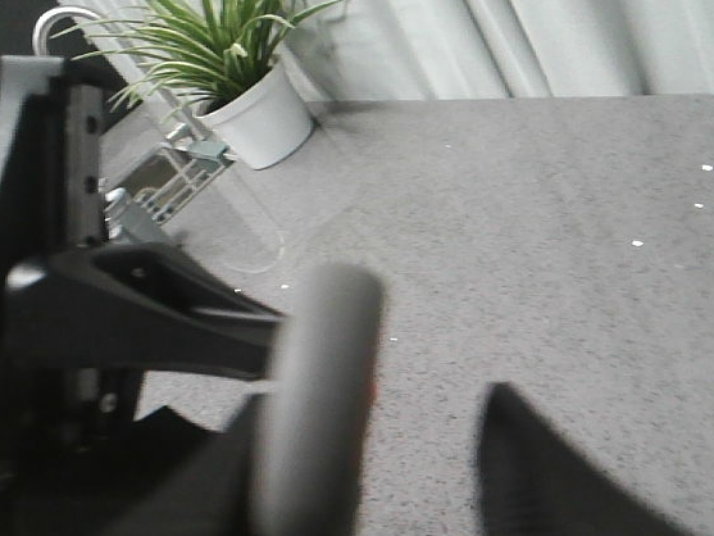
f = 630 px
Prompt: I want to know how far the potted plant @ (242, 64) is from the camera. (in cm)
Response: Around 103.4 cm

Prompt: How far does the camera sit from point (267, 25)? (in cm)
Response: Around 101.3 cm

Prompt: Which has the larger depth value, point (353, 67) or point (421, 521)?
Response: Point (353, 67)

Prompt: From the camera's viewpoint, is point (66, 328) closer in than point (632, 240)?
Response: Yes

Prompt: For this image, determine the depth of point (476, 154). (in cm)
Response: Around 74.4 cm

